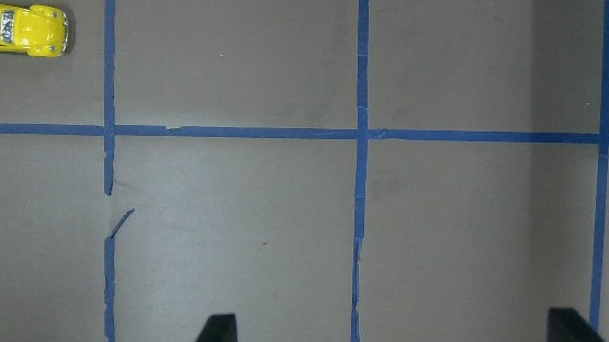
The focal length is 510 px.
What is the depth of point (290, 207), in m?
0.50
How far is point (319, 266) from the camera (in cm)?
50.7
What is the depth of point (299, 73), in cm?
49.6
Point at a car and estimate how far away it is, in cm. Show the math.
Location: (35, 31)
Edge pixels: (33, 6), (33, 55)
Apparent size = 55 - 6 = 49 px
True size ≈ 4.5 cm
Distance = focal length × true size / apparent size = 510 × 4.5 / 49 = 46.8 cm
